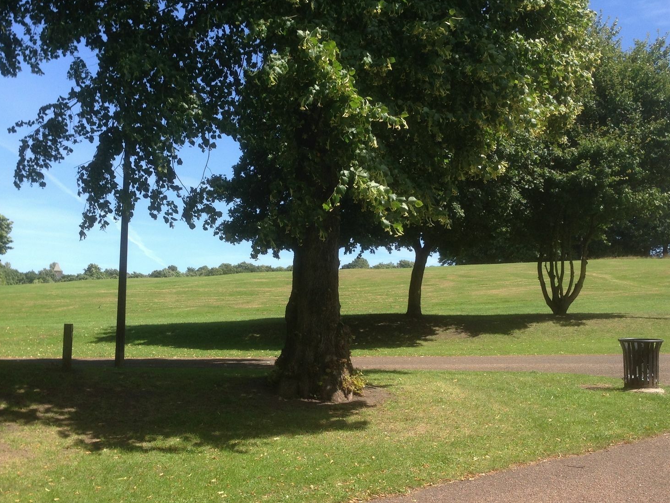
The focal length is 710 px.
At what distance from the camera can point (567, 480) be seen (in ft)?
22.6

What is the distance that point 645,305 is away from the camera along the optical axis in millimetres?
32480

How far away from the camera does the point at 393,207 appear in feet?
27.1

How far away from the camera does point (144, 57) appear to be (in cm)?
939

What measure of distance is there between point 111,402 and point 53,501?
3.57 m

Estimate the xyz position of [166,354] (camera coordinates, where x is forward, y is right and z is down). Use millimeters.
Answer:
(20421, -4868, 2985)

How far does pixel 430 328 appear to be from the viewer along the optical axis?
1014 inches

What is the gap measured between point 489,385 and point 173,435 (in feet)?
19.4

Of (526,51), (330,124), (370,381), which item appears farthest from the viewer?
(370,381)

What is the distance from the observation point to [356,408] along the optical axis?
10586 millimetres

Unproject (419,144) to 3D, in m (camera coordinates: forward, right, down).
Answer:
(10.71, 1.26, -1.60)

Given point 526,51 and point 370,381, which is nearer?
point 526,51

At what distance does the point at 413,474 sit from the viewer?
7217mm

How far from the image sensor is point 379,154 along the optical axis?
916 cm

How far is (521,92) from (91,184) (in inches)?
249

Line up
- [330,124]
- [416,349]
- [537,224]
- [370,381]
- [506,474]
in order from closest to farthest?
[506,474], [330,124], [370,381], [416,349], [537,224]

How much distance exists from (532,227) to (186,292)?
27856 mm

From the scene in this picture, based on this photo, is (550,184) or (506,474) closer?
(506,474)

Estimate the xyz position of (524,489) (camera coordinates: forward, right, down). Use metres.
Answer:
(6.59, 1.77, 2.23)

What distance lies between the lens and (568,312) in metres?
31.2

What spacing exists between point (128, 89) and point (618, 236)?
7279 cm

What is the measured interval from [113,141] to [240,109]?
1904mm

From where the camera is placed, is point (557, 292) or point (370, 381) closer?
point (370, 381)
